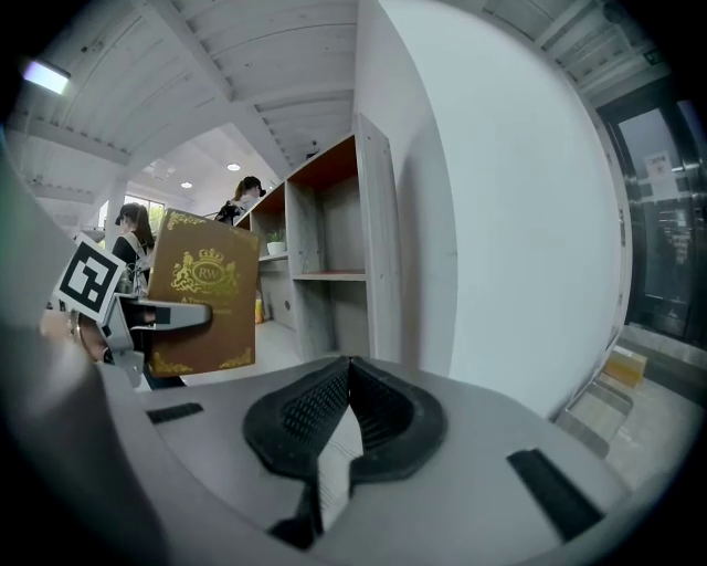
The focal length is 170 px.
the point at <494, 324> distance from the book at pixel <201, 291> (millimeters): 482
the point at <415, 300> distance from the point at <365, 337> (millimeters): 189
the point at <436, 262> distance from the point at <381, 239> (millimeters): 116
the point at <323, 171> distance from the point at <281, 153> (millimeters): 2672
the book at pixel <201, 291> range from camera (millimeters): 184
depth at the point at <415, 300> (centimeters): 39
